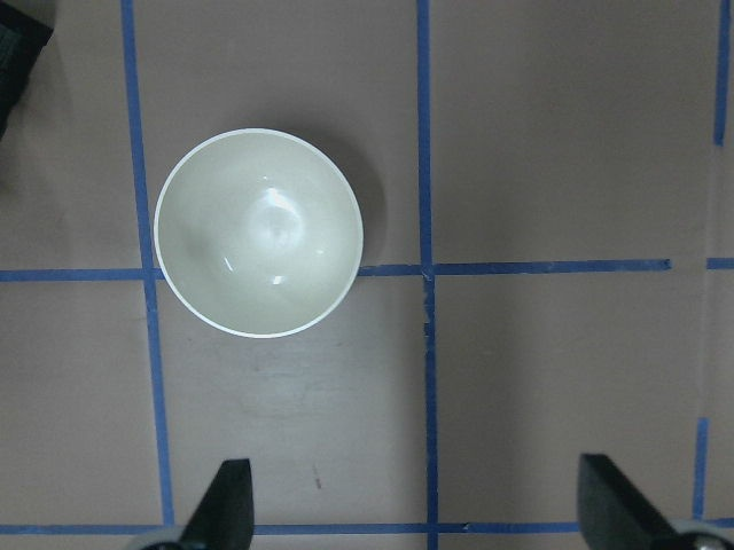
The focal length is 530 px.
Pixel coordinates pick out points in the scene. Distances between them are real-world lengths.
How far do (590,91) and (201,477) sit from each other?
1.563 ft

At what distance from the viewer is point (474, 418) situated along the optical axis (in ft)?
1.56

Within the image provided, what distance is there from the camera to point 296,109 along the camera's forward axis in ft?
1.45

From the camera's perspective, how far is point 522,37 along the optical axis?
1.418ft

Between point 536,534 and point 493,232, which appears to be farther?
point 536,534

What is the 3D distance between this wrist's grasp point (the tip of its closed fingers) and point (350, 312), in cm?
30.8

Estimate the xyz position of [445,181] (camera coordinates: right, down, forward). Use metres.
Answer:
(0.064, -0.081, 0.448)

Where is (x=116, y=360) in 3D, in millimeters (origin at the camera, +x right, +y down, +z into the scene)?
(-224, 74, 471)

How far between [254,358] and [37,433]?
0.690 ft

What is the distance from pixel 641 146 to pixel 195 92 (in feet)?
1.23

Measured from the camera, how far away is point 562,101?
0.44m

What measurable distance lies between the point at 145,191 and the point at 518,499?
428mm

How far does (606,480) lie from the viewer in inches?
5.06

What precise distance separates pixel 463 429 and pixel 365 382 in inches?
3.87

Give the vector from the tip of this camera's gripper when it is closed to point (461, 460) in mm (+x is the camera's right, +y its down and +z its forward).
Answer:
(70, 108, 320)

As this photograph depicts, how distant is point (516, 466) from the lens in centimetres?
48.1

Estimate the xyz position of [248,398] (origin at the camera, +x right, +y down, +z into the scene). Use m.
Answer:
(-0.109, 0.108, 0.475)

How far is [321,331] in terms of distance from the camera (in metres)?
0.47

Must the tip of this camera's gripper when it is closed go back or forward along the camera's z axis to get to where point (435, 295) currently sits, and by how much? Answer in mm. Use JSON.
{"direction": "forward", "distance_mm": 301}

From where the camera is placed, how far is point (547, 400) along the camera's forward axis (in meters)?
0.47

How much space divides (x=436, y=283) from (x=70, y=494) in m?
0.39

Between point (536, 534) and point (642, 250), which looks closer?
point (642, 250)

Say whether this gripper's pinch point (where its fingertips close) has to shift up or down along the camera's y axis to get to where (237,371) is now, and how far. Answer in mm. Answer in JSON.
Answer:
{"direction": "down", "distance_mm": 27}

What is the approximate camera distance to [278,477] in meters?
0.48
